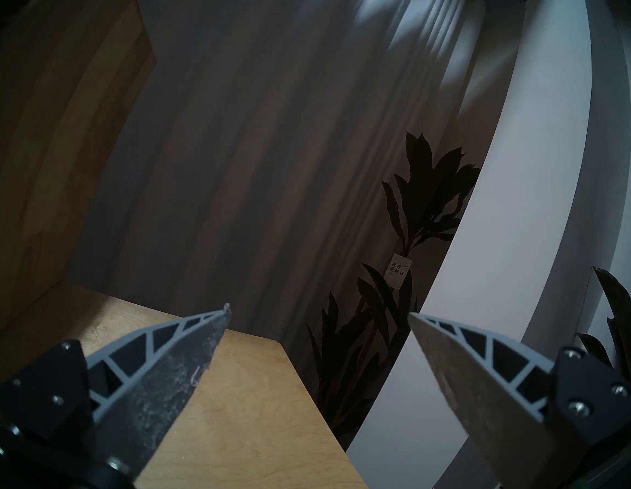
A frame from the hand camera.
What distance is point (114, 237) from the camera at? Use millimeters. 843 mm.
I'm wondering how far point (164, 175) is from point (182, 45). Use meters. That's roughly 0.462 m.
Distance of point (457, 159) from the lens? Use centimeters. 92.6 cm from the camera.
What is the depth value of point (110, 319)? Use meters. Approximately 0.361 m.
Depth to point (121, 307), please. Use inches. Estimated at 15.9 in.
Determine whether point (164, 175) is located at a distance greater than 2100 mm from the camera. No.
